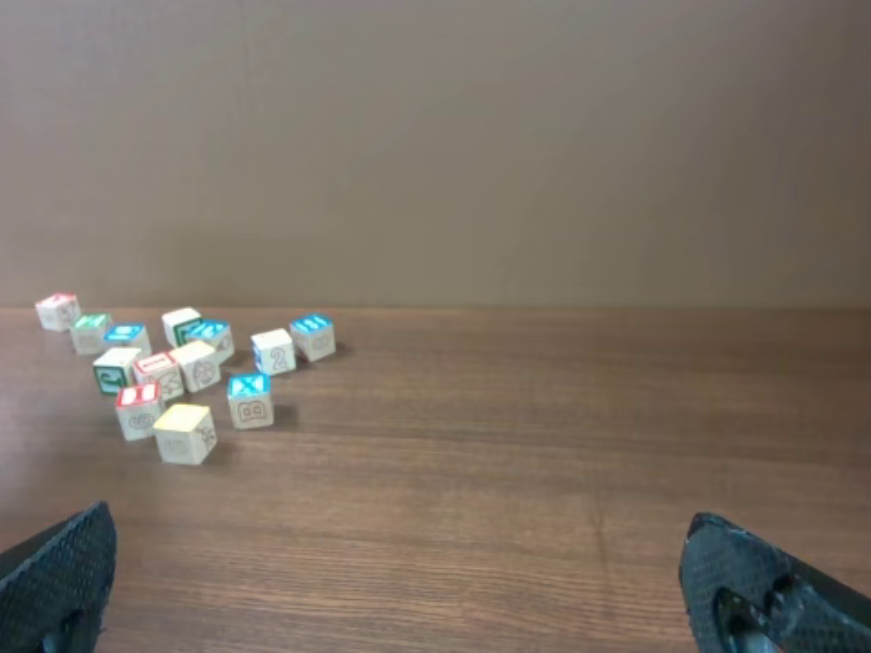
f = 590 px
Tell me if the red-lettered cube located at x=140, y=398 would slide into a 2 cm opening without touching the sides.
Nope

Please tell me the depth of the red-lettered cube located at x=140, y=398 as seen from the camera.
I'd estimate 17.3 in.

